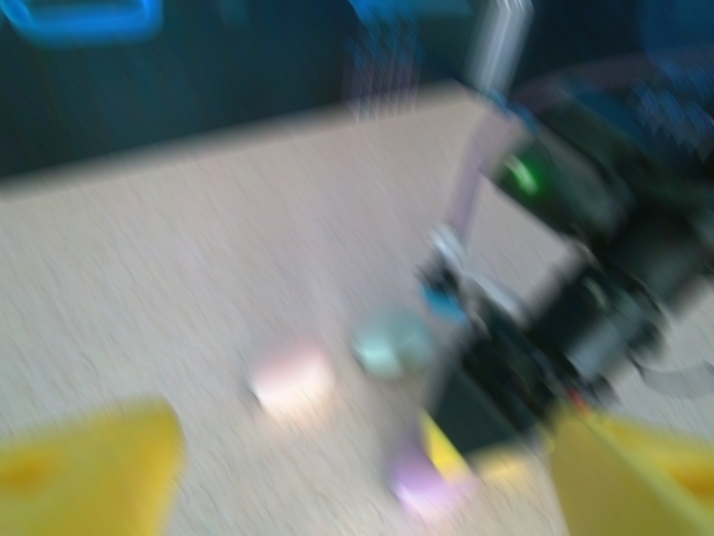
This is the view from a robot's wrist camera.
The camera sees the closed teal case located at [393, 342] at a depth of 355 mm.
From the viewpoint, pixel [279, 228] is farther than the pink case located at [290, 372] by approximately 152 mm.
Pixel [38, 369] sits 334 mm from the camera.
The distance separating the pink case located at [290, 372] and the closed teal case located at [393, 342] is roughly 82 mm.
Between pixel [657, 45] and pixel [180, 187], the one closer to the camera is pixel [180, 187].
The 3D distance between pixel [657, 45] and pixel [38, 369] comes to 772 mm.
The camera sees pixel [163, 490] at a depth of 86 mm.
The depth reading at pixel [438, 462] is 274 mm.
